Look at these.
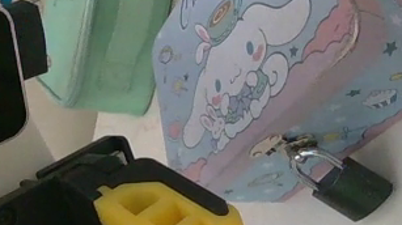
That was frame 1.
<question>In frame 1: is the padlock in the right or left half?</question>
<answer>right</answer>
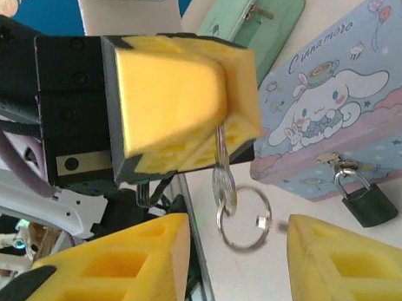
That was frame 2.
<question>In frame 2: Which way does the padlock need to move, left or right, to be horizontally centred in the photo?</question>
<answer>left</answer>
